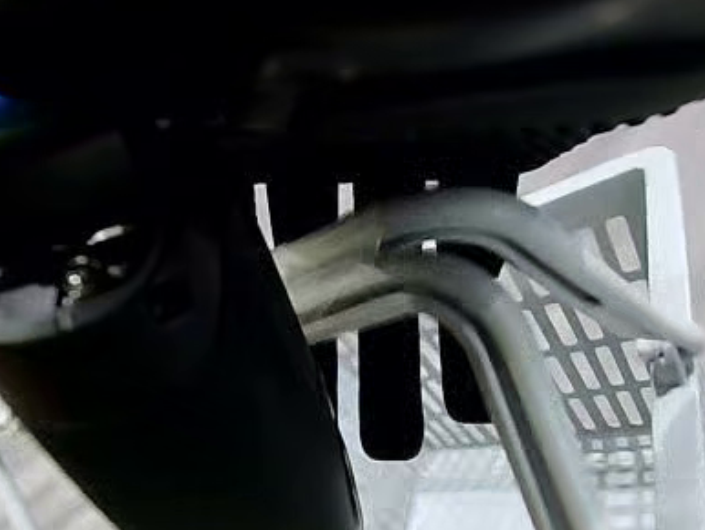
**Question:** Depth of the spot at pixel (x=581, y=271) from the viewer?
**Answer:** 11.3 cm.

**Question:** distance from camera to the spot at pixel (x=309, y=399)?
**Answer:** 6.8 cm.

**Question:** Work out how far the spot at pixel (x=66, y=446) is from the camera's viewpoint.
**Answer:** 5.9 cm.

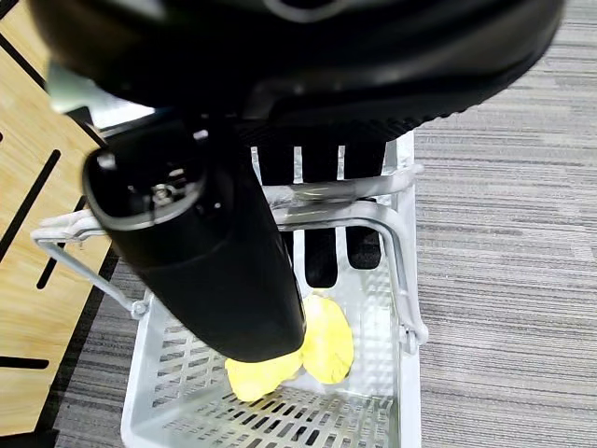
**Question:** Depth of the spot at pixel (x=140, y=277) from the viewer?
**Answer:** 6.8 cm.

**Question:** distance from camera to the spot at pixel (x=548, y=300)?
**Answer:** 57.5 cm.

**Question:** Work out how far the spot at pixel (x=90, y=219) is from the camera's viewpoint.
**Answer:** 14.7 cm.

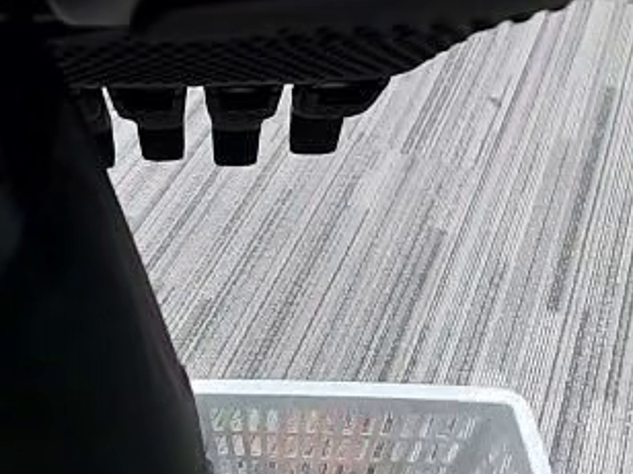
**Question:** Depth of the spot at pixel (x=196, y=245) from the viewer?
**Answer:** 88.7 cm.

**Question:** distance from camera to the spot at pixel (x=350, y=243)?
**Answer:** 89.2 cm.

**Question:** Work out how far the spot at pixel (x=539, y=44) is from the camera's viewpoint.
**Answer:** 121.1 cm.

